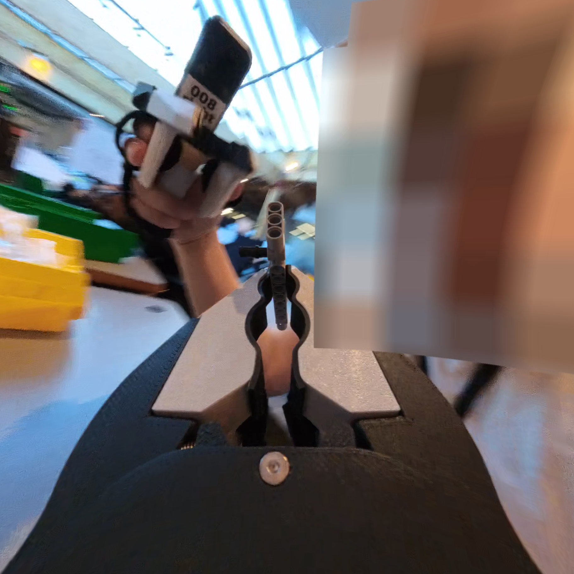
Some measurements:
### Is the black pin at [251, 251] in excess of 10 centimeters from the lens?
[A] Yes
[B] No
A

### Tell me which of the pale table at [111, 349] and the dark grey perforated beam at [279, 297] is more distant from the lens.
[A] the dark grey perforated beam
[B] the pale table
B

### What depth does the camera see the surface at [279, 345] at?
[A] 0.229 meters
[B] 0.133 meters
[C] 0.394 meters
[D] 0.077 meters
C

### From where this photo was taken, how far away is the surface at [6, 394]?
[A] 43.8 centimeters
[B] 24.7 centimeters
B

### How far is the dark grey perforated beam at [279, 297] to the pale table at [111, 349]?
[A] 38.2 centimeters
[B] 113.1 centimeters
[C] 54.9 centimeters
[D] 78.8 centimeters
A

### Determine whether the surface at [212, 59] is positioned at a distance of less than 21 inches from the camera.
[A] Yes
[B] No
A

